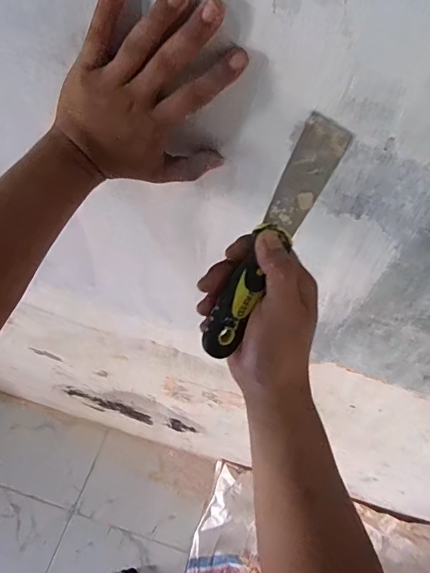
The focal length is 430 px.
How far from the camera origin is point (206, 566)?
4.103ft

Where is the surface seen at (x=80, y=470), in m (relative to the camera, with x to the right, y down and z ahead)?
(-0.438, 0.602, 1.406)

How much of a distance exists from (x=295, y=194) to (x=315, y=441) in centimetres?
19.8

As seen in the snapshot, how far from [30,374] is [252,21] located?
1.424 metres

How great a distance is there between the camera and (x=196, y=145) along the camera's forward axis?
1.199ft

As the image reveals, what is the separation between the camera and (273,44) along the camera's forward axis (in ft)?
0.945

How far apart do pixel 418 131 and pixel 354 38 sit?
3.25 inches

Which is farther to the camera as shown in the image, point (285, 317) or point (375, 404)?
point (375, 404)

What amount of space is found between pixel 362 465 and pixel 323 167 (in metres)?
0.897

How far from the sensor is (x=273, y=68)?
0.992 feet

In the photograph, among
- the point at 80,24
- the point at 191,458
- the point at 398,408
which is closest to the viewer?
the point at 80,24

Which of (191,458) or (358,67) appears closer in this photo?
(358,67)

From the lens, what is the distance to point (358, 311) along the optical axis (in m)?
0.517

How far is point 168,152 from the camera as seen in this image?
365mm

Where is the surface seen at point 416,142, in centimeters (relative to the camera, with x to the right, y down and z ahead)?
(14.8, -10.5, 31.5)

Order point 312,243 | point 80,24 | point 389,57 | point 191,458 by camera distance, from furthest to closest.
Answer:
point 191,458 → point 312,243 → point 80,24 → point 389,57

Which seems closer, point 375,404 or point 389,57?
point 389,57

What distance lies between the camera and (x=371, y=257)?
42.9 centimetres

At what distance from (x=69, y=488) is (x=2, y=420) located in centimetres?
32.2

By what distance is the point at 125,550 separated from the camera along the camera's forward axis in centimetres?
129.2

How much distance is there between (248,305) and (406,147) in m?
0.166

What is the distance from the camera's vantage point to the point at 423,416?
703 millimetres

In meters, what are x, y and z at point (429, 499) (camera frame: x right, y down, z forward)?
(0.527, 0.525, 1.060)
